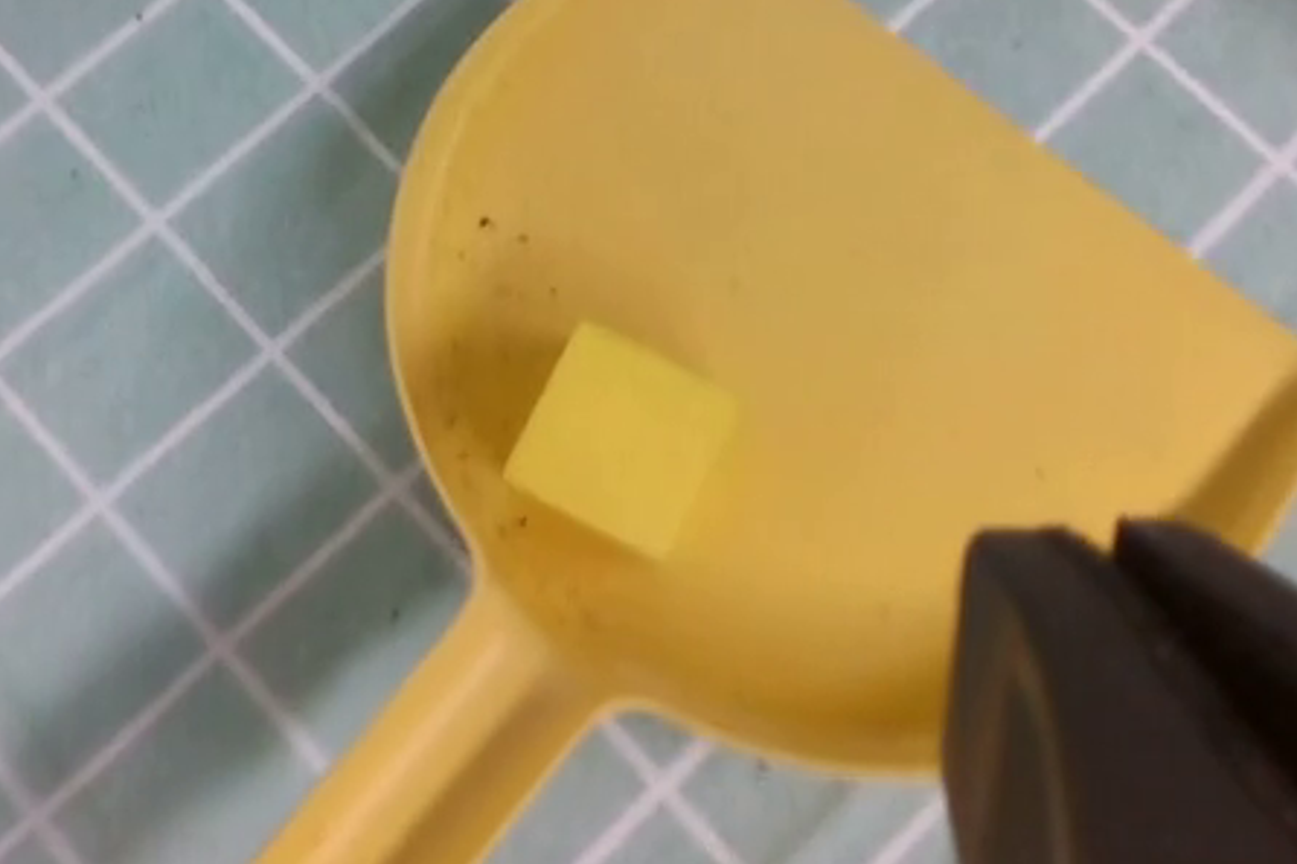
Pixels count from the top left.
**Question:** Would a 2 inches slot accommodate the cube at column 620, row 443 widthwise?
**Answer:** Yes

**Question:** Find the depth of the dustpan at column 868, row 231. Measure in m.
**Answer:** Approx. 0.393 meters

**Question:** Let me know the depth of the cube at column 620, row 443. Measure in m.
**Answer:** Approx. 0.364 meters

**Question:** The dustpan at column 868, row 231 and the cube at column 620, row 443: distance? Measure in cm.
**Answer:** Approx. 7.8 centimeters

